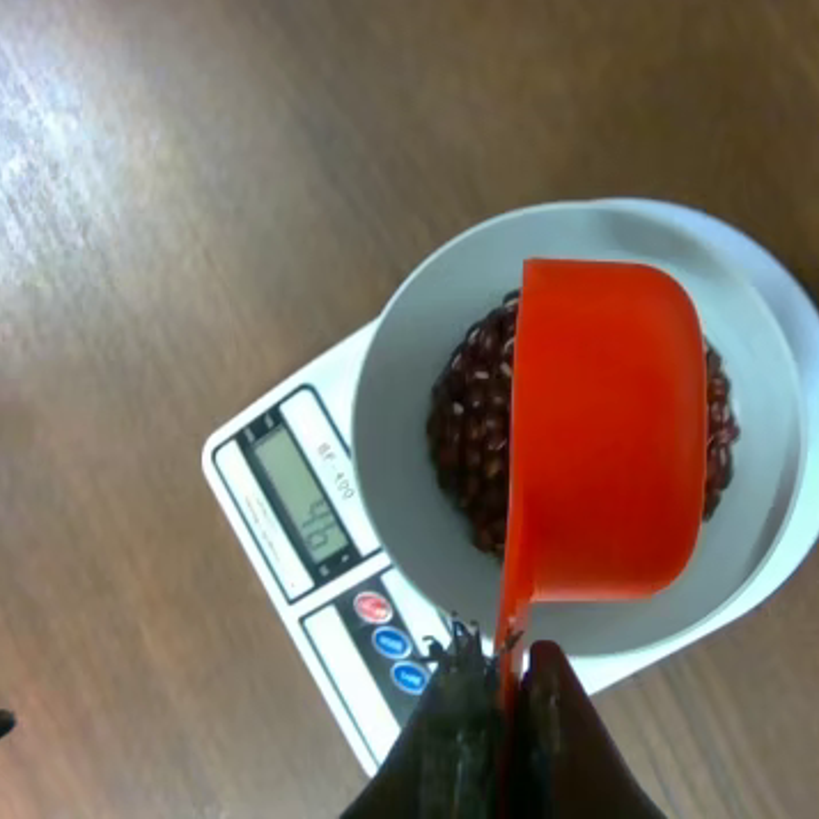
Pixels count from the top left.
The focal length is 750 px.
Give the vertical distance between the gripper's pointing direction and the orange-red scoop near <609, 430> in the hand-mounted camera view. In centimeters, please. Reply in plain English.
To line the gripper up with the orange-red scoop near <609, 430> in its own frame, it must move 2.7cm up.
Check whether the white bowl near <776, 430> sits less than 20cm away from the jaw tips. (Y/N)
Y
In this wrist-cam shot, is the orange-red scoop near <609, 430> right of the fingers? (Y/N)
Y
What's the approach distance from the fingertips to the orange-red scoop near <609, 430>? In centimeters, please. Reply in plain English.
In the pointing direction, the distance still to close between the jaws and the orange-red scoop near <609, 430> is 1.7cm.
